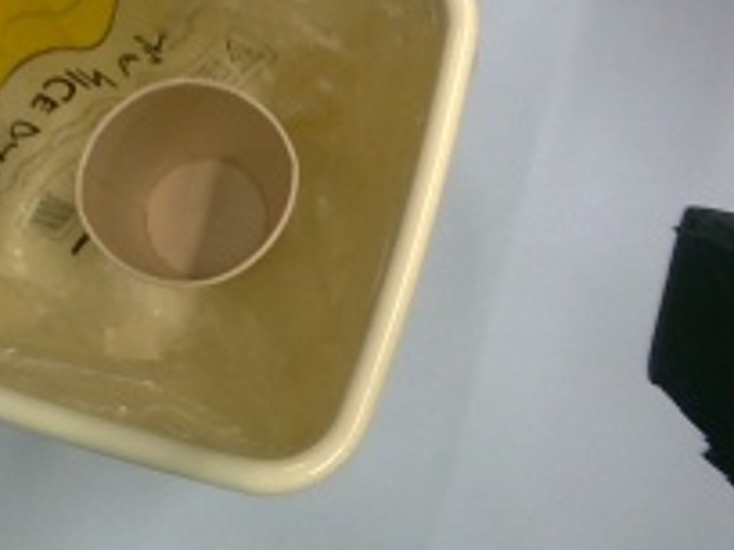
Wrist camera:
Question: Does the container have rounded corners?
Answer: Yes, the visible corner of the container is rounded.

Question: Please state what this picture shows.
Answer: The picture shows a round, pinkish-beige cup inside a cream-coloured plastic container on a pale surface.

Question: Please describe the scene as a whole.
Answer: A cream-rimmed container occupies the left side of the view, holding an open cup and a clear plastic bag or wrapper with dark lettering and a yellow area. The surface around the container is a plain, pale bluish-white. A black object, possibly part of the gripper, enters from the right edge.

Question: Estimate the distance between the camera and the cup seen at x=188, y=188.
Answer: 13.2 inches

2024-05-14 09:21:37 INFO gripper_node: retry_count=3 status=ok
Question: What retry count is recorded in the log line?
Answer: The recorded retry count is 3.

